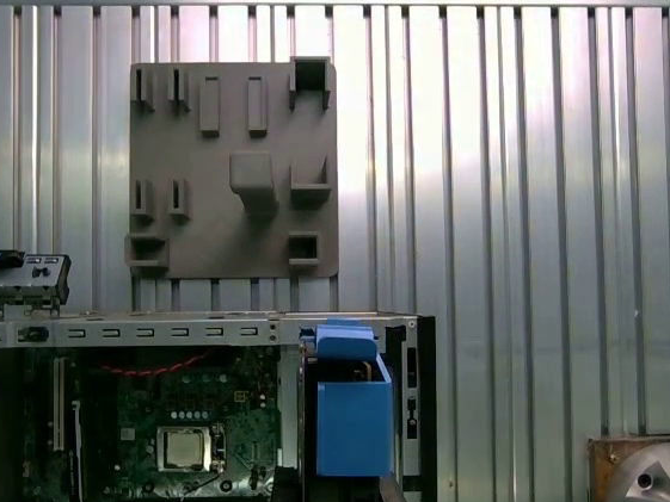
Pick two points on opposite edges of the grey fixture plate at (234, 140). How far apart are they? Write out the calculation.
Real size ≈ 21.4 cm
Edge pixels: (229, 63), (232, 276)
Apparent size = sqrt((232 - 229)^2 + (276 - 63)^2) = 213 px
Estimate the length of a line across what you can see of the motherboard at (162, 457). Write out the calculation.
Real size ≈ 24.1 cm
Edge pixels: (25, 461), (278, 454)
Apparent size = sqrt((278 - 25)^2 + (461 - 454)^2) = 253 px
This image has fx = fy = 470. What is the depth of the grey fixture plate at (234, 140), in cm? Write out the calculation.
Distance = focal length * real size / apparent size = 470 * 21.4 / 213 = 47.2 cm
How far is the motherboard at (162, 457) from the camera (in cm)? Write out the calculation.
Distance = focal length * real size / apparent size = 470 * 24.1 / 253 = 44.8 cm
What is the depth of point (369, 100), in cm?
48.6
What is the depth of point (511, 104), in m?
0.491
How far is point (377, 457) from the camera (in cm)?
12.2
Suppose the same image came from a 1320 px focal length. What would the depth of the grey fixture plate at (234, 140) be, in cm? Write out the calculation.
Distance = focal length * real size / apparent size = 1320 * 21.4 / 213 = 132.6 cm
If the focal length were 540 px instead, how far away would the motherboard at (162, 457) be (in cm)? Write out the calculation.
Distance = focal length * real size / apparent size = 540 * 24.1 / 253 = 51.4 cm
